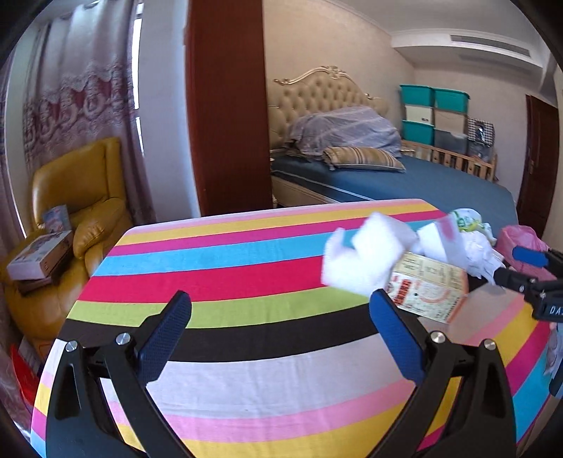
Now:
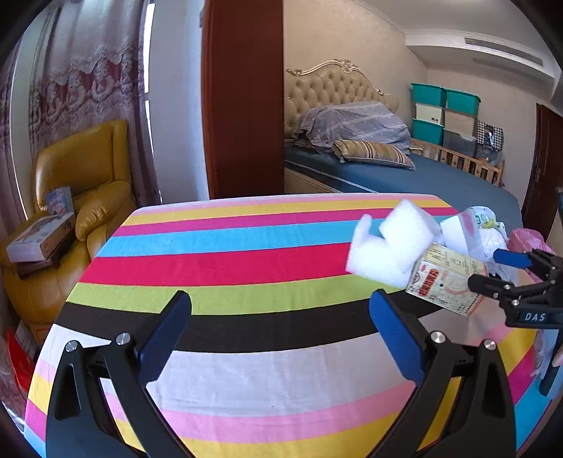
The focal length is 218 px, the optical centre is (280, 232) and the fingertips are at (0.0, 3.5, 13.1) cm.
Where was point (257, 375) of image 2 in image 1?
[234, 382]
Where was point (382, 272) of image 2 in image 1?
[356, 284]
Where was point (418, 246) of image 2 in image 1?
[389, 258]
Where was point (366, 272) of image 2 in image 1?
[340, 284]
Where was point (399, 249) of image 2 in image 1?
[370, 261]
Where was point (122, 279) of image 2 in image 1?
[117, 297]
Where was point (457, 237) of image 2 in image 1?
[435, 245]
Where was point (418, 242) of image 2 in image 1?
[388, 253]
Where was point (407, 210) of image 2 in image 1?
[377, 222]
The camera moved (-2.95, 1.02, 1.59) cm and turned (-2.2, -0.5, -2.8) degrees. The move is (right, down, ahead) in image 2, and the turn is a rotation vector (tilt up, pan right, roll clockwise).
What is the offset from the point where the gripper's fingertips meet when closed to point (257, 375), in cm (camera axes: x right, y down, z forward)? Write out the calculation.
In image 1: (234, 382)
Lens distortion: too large to triangulate
Depth by eye ≈ 15.4 cm
Right of the camera ≈ -1.9 cm
Down from the camera ≈ 12.0 cm
From the fingertips = (right, down, depth) - fingertips = (-1.9, 12.0, 15.4) - (0.0, 3.5, 13.1) = (-1.9, 8.5, 2.3) cm
If I closed now, would that point be between the fingertips? no
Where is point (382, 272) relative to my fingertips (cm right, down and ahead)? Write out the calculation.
In image 1: (356, 284)
Lens distortion: too large to triangulate
Depth by eye ≈ 23.4 cm
Right of the camera ≈ 12.0 cm
Down from the camera ≈ 4.8 cm
From the fingertips = (right, down, depth) - fingertips = (12.0, 4.8, 23.4) - (0.0, 3.5, 13.1) = (12.0, 1.3, 10.3) cm
If I closed now, would that point be between the fingertips? no
